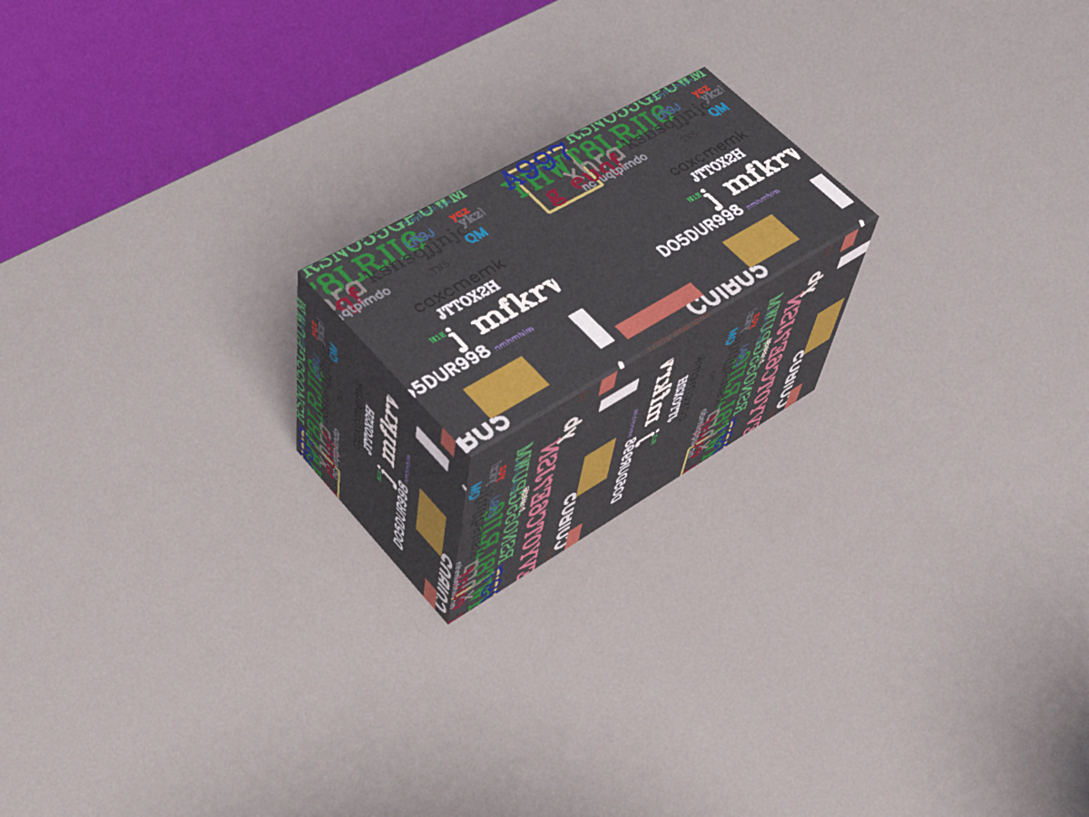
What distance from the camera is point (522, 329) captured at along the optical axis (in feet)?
1.33

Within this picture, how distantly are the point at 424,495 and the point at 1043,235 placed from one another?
0.23 m

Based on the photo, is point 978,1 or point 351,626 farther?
point 978,1

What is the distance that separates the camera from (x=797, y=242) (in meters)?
0.43

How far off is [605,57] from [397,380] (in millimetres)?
213

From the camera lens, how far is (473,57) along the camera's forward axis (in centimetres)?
56.6

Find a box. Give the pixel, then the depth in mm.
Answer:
[571, 334], 407 mm

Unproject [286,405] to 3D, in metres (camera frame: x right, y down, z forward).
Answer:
(-0.068, -0.001, 0.475)

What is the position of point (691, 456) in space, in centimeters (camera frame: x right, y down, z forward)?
(3.9, 1.2, 47.0)

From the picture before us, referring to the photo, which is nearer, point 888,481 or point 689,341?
point 689,341

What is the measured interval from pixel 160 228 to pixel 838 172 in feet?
0.67

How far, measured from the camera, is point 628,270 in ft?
1.38

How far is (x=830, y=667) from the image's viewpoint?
1.458ft

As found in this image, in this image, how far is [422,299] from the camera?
0.41 metres

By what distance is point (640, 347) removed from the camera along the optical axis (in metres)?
0.41

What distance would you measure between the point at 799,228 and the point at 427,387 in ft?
0.34

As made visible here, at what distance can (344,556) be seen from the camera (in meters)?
0.45

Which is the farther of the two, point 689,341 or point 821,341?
point 821,341
